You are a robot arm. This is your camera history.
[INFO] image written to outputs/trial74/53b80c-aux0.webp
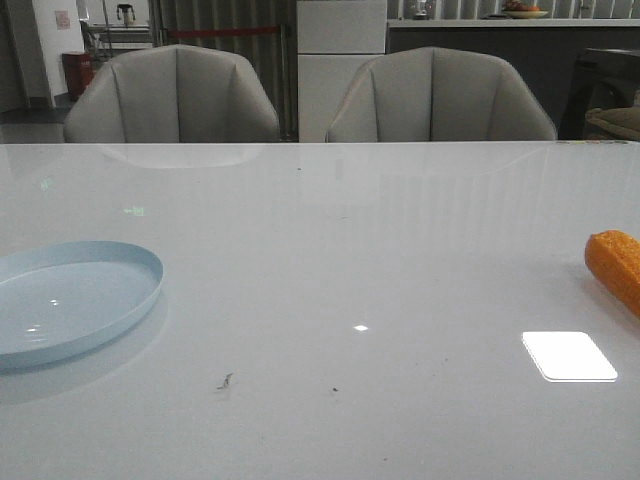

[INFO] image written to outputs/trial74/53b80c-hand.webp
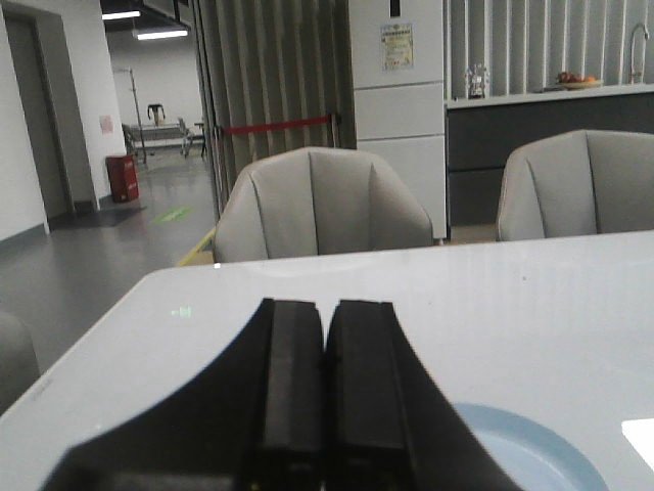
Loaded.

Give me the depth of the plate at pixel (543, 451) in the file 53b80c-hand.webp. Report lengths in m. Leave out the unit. 0.390
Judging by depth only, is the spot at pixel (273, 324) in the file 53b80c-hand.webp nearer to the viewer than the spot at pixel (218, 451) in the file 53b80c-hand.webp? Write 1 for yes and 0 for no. 0
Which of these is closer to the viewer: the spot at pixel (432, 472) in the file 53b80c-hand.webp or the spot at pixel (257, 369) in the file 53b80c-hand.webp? spot at pixel (432, 472) in the file 53b80c-hand.webp
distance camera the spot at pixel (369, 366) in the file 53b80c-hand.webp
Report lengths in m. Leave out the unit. 0.089
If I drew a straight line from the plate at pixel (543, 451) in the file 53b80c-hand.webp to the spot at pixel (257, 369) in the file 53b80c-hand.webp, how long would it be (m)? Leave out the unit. 0.383
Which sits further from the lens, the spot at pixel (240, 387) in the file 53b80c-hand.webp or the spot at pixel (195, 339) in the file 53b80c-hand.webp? spot at pixel (195, 339) in the file 53b80c-hand.webp
